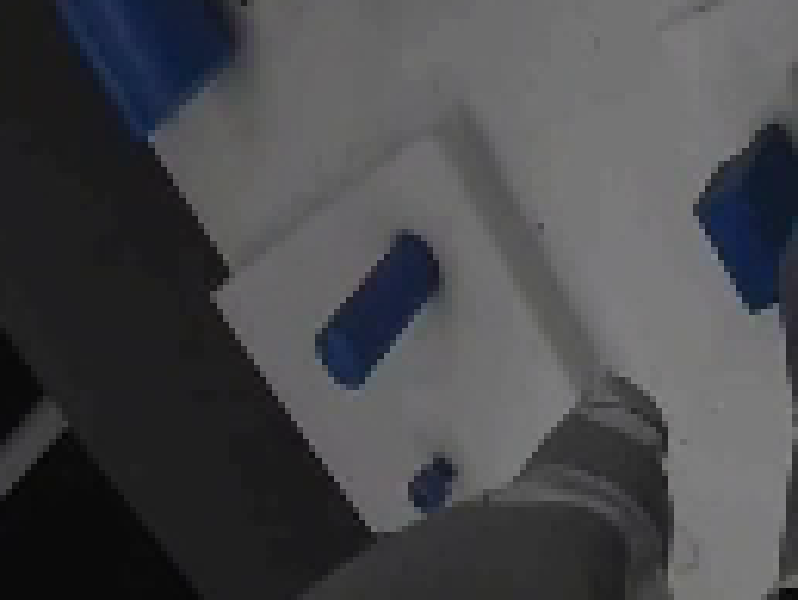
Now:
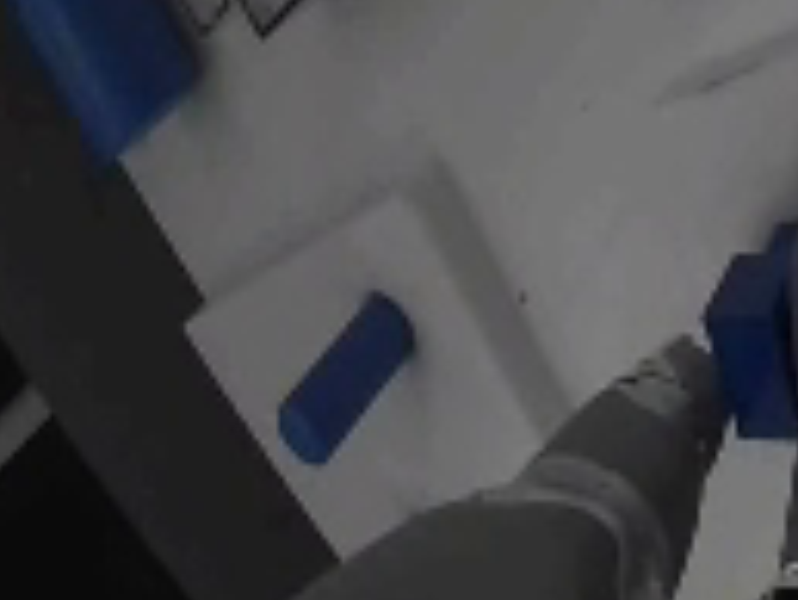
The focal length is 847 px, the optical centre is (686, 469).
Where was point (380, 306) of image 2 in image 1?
[408, 244]
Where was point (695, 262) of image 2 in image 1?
[694, 166]
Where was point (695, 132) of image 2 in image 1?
[693, 49]
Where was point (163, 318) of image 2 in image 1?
[189, 295]
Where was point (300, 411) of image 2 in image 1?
[338, 337]
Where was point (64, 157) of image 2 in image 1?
[94, 142]
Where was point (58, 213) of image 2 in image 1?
[79, 207]
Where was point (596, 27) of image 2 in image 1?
out of view
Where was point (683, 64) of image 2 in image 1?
out of view
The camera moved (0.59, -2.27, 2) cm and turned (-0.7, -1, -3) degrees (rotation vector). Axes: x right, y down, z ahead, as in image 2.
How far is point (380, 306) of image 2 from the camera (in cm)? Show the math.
In image 1: (408, 244)
Lens distortion: too large to triangulate
Estimated depth ≈ 18.6 cm
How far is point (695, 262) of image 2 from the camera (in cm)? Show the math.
In image 1: (694, 166)
Lens distortion: too large to triangulate
Estimated depth ≈ 15.8 cm
